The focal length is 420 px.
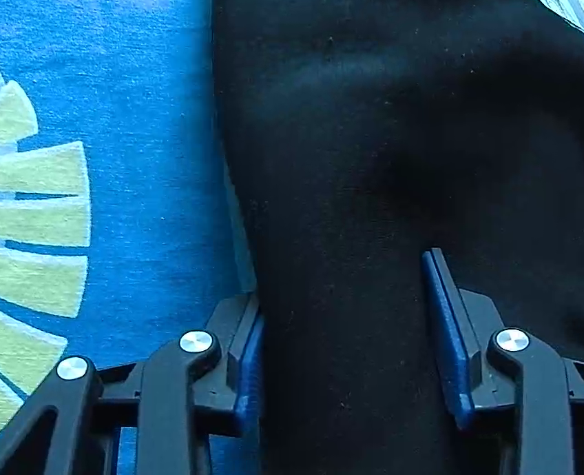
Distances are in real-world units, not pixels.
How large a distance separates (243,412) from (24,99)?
11.4 cm

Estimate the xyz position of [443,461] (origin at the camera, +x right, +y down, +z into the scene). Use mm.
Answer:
(32, 53, 84)

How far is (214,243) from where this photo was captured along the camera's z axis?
0.443ft

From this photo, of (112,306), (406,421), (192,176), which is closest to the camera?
(406,421)

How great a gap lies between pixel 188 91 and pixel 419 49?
8.3 centimetres

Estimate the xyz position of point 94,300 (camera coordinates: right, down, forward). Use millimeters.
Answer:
(-57, 20, 114)

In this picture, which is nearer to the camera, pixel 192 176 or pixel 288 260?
pixel 288 260

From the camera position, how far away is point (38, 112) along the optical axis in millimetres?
115

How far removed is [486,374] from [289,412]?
0.152 feet

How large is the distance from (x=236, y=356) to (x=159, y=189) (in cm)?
6.7

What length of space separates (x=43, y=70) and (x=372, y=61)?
0.111 meters

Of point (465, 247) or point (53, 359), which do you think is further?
point (465, 247)

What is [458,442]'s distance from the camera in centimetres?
8.6

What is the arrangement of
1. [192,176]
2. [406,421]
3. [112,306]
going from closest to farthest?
1. [406,421]
2. [112,306]
3. [192,176]

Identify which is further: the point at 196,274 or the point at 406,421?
the point at 196,274

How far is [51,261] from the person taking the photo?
110 millimetres

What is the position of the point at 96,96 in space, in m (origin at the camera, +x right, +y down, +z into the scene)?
(-0.067, -0.043, 0.126)

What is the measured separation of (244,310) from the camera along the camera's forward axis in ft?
0.330

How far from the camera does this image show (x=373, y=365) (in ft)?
0.314

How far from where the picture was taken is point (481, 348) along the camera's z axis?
7.9 cm

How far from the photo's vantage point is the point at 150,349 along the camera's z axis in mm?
118

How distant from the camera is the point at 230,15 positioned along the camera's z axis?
12.6cm

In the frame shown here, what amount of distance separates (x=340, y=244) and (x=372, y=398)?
3.8 cm
